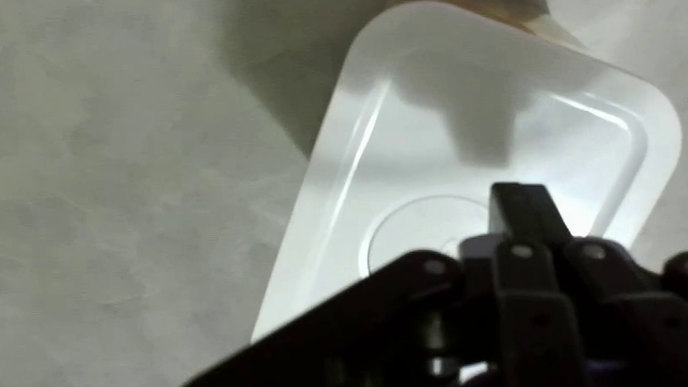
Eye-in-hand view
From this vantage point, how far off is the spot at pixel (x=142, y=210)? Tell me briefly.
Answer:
Maybe 40.5cm.
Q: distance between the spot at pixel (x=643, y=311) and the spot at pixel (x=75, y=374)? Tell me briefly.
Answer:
roughly 45.9cm
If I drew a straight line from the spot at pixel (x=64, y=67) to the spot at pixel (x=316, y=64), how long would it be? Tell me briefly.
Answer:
Roughly 14.3cm.
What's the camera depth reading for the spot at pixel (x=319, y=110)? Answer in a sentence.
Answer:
Its depth is about 35.9cm.
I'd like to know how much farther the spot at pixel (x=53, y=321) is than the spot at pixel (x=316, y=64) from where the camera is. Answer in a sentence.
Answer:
The gap is 10.8cm.
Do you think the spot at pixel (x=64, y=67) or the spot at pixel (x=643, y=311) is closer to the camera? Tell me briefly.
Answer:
Going with the spot at pixel (x=643, y=311).
